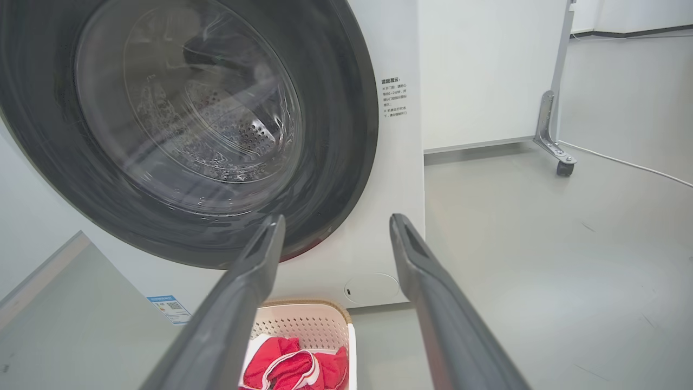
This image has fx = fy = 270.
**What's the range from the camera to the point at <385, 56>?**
30.4 cm

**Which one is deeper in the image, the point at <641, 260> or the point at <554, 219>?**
the point at <554, 219>

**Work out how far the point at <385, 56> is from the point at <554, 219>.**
69.1 cm

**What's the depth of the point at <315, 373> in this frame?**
41.3 cm

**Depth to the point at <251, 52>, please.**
32.3 cm

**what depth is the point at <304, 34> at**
28.4 cm

